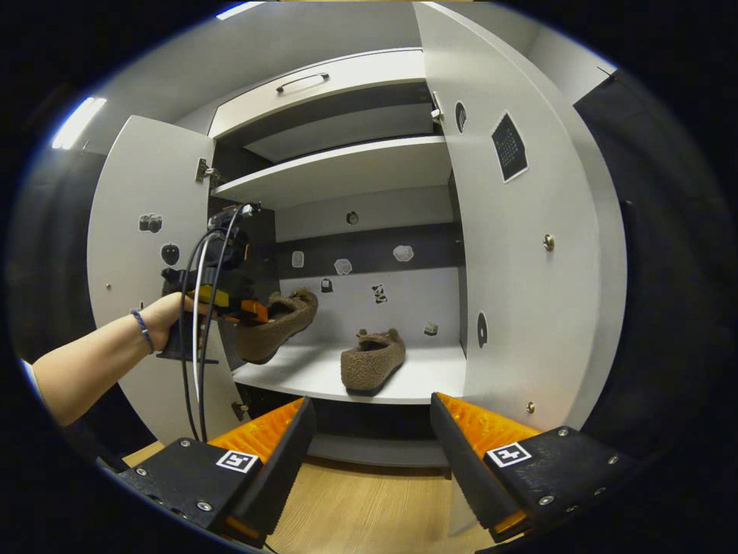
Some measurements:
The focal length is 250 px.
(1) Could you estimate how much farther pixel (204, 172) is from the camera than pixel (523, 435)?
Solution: 33.6cm
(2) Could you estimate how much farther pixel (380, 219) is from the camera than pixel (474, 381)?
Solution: 37.1cm
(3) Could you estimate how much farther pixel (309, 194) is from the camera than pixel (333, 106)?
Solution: 19.0cm
